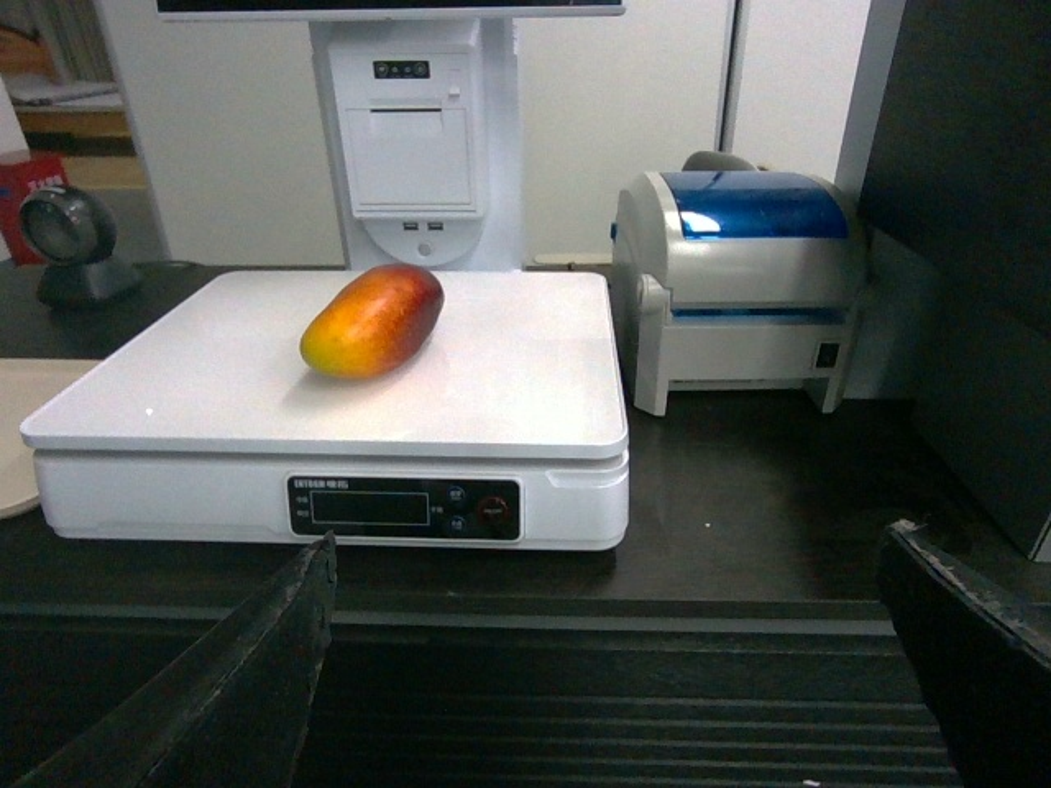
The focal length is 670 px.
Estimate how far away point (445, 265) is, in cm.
67.7
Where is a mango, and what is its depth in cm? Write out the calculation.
Location: (373, 322)
Edge pixels: (341, 290), (410, 359)
Span in the image = √((410 − 341)² + (359 − 290)²) = 98 px
Actual span ≈ 5.9 cm
Distance = focal length × actual span / span in the image = 670 × 5.9 / 98 = 40.3 cm
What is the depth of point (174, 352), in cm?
46.4
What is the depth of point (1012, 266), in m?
0.34
